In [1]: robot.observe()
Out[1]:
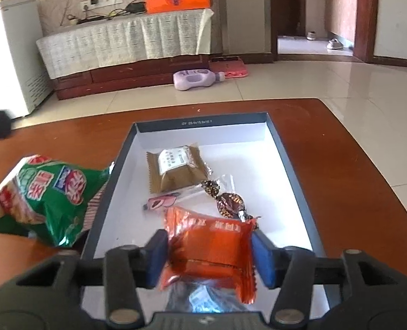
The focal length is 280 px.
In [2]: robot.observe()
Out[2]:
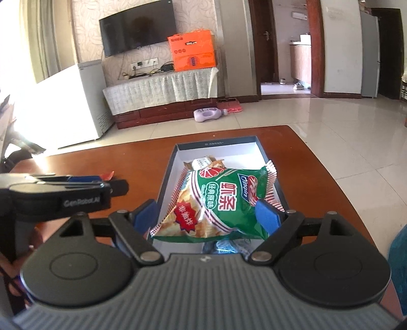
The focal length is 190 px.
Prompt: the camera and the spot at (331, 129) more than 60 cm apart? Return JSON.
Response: {"result": true}

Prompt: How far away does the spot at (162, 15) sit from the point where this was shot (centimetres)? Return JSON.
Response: {"result_cm": 162.5}

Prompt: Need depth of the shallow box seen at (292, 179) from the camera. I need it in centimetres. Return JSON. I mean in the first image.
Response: {"result_cm": 23.6}

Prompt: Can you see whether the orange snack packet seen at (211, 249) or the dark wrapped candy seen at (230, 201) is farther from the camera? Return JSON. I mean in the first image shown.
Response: {"result": "dark wrapped candy"}

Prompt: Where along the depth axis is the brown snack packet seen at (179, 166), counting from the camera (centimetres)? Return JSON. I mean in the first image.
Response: {"result_cm": 27.5}

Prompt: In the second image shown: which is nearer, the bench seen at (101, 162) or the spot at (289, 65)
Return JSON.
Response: {"result": "bench seen at (101, 162)"}

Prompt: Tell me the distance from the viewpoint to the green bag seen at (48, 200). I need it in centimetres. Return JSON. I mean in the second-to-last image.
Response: {"result_cm": 20.6}

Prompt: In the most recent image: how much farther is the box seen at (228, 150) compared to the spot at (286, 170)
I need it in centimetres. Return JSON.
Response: {"result_cm": 5.4}

